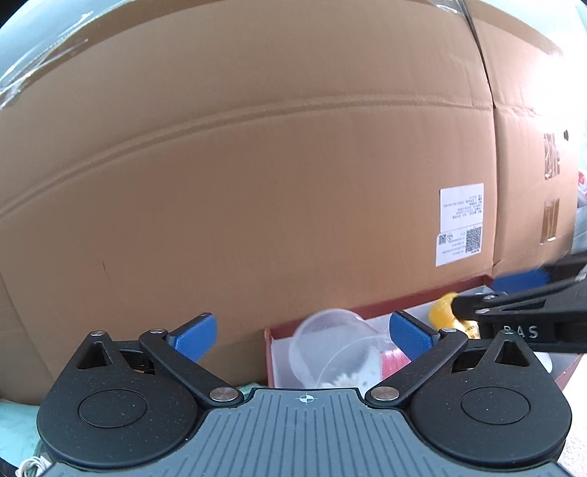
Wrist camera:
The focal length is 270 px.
Kindly provide the distance between the big brown cardboard carton at (257, 184) and the spot at (312, 182). -> 4.9 centimeters
How far back from the lens is the big brown cardboard carton at (257, 184)? -> 22.9 centimeters
In this picture, how far from the camera is the spot at (469, 206)? -> 28.4 centimeters
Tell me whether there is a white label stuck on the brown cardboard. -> Yes, there is.
Estimate how far from the lens the spot at (385, 124) is. -> 23.3 centimeters
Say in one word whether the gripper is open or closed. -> Open
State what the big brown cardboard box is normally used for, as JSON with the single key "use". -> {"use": "packing, storing or shipping goods"}
